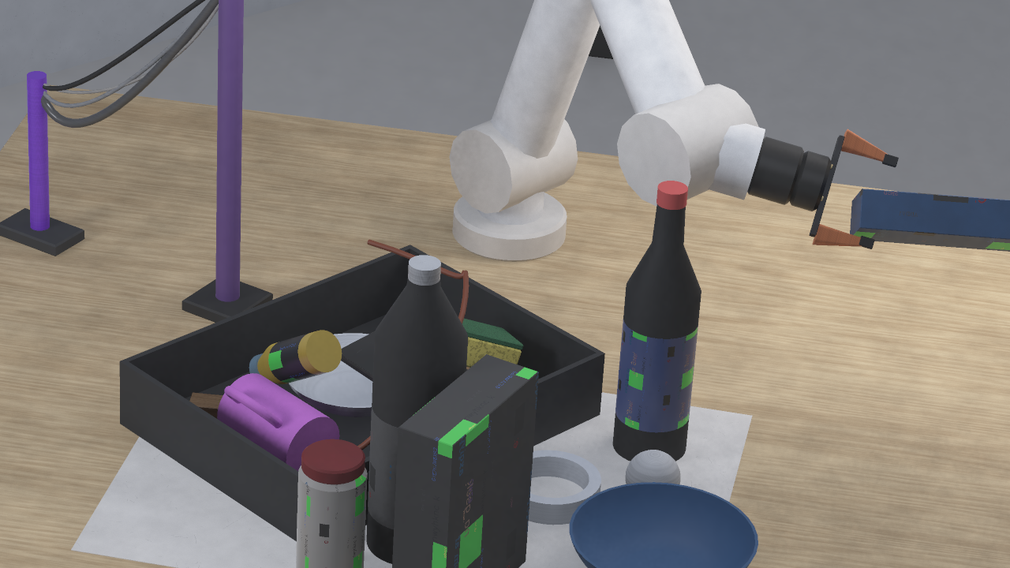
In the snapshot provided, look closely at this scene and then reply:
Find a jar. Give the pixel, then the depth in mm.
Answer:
(331,506), 2825 mm

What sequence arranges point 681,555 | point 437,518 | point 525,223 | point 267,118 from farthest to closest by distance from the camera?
point 267,118
point 525,223
point 681,555
point 437,518

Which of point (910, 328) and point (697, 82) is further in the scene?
point (910, 328)

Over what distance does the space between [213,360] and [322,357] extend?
6.31 inches

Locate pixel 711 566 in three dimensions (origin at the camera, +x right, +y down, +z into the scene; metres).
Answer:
(0.200, 0.274, 2.972)

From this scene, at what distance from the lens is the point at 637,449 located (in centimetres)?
312.9

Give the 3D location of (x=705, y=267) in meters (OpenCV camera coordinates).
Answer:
(0.229, -0.019, 3.512)

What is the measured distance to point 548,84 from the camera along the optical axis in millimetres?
3384

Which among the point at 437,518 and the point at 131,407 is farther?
the point at 131,407

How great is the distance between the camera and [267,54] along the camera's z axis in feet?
19.019

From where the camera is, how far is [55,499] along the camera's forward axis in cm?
302.2

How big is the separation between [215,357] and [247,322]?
5.1 centimetres

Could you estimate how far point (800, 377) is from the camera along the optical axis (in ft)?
10.853

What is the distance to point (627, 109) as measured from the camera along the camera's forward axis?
5.676 m

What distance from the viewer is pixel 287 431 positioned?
303.6cm

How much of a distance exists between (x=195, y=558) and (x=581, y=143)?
8.792ft

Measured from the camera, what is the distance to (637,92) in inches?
123.94

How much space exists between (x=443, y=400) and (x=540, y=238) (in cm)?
70.5
